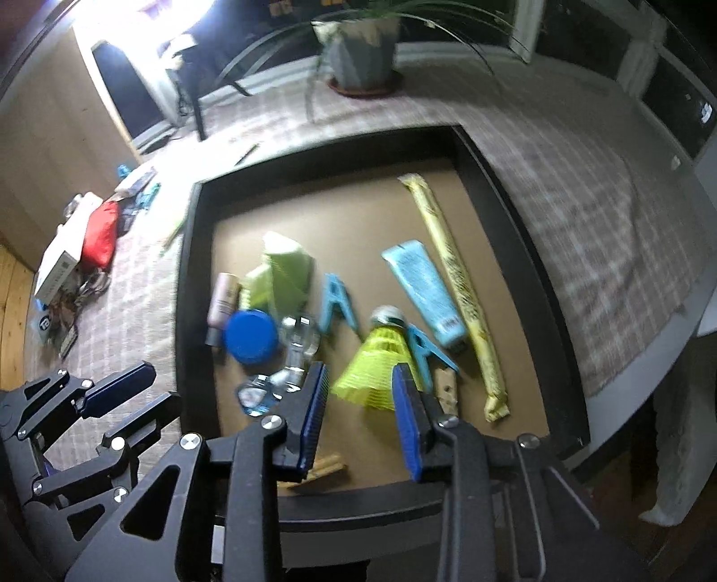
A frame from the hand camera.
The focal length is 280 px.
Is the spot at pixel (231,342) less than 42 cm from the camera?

Yep

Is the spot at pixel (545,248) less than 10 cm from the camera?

Nope

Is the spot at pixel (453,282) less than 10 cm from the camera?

Nope

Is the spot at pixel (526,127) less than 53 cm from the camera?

Yep

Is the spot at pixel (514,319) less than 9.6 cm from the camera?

Nope

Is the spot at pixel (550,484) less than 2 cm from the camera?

Nope

